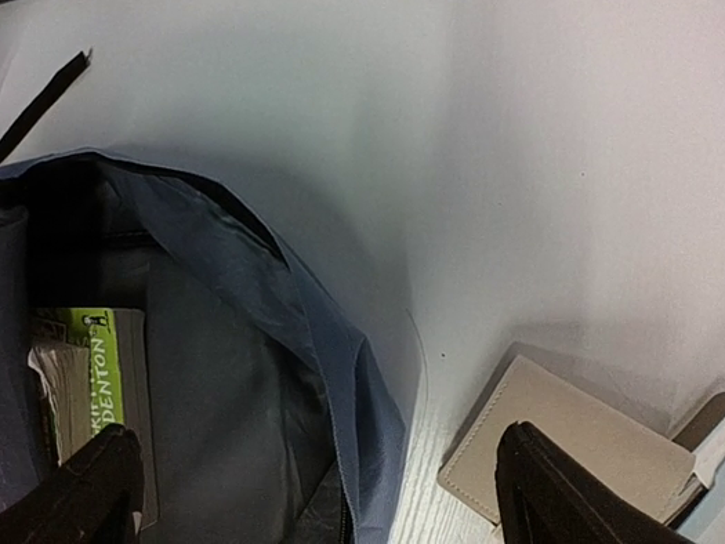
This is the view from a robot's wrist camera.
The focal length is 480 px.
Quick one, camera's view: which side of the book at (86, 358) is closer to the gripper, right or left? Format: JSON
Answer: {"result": "right"}
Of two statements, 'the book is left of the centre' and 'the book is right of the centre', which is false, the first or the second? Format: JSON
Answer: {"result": "the second"}
